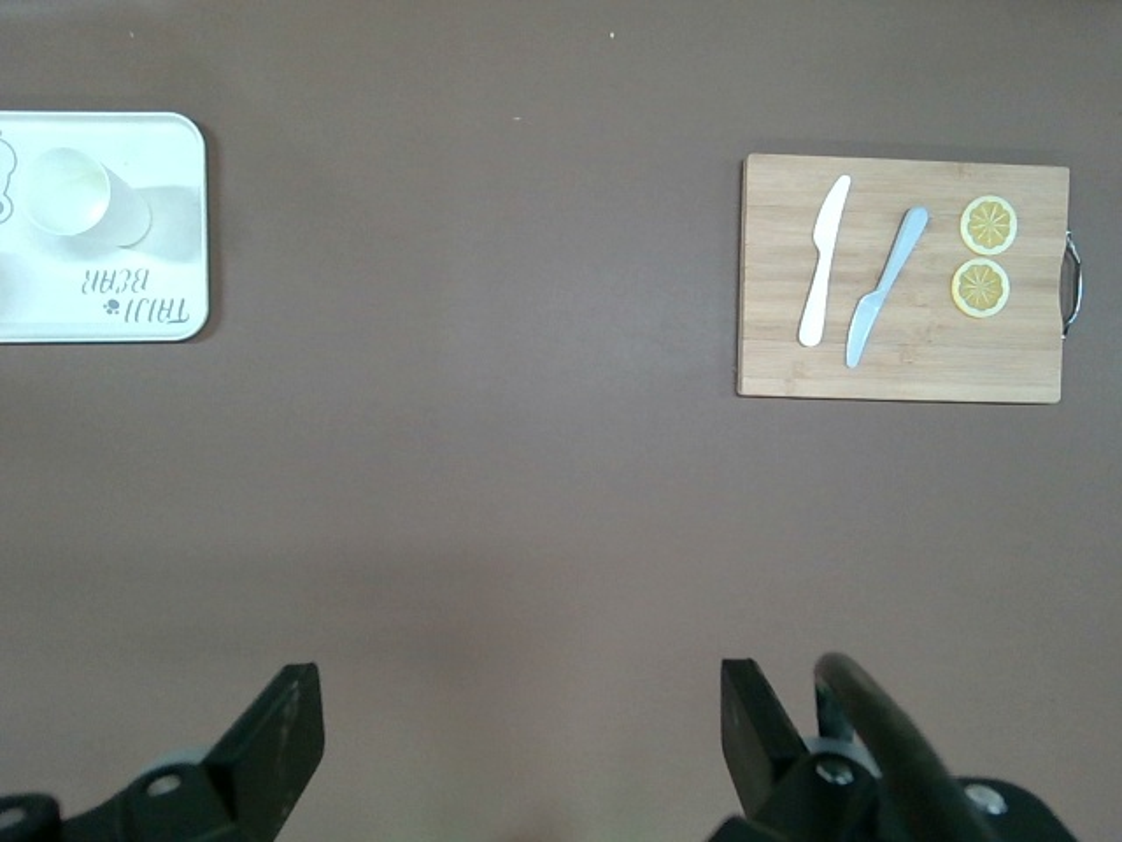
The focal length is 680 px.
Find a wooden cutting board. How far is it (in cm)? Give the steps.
Location: (930, 351)
Endpoints: (743, 274), (1060, 285)
Size in the image = sqrt((1060 - 743)**2 + (285 - 274)**2) = 317 px
True size ~ 32.4 cm
Depth = focal length * true size / size in the image = 680 * 32.4 / 317 = 69.5 cm
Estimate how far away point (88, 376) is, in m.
0.664
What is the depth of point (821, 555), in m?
0.689
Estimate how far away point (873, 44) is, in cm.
68.2
